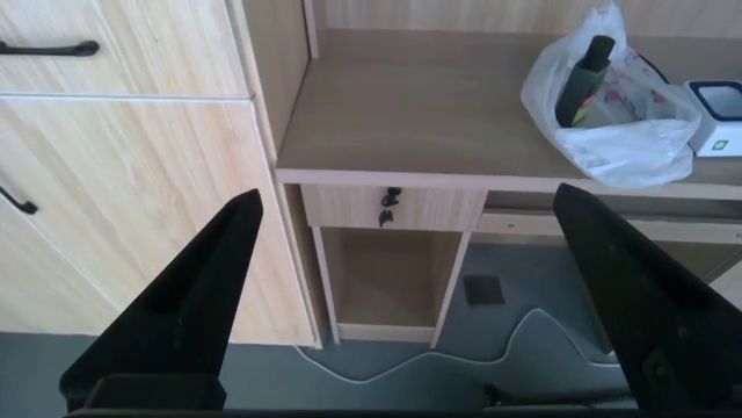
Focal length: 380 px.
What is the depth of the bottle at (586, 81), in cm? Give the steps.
Actual size ~ 4.6 cm
Opposite edges: (569, 74), (598, 87)
Size in pixels = sqrt((598 - 569)**2 + (87 - 74)**2) = 32 px
Depth = focal length * actual size / size in pixels = 380 * 4.6 / 32 = 54.6 cm
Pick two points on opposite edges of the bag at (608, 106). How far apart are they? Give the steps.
Actual size ~ 27.1 cm
Opposite edges: (557, 41), (667, 181)
Size in pixels = sqrt((667 - 557)**2 + (181 - 41)**2) = 178 px
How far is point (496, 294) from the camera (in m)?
1.151
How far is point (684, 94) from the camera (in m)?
0.562
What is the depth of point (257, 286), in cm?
77.4
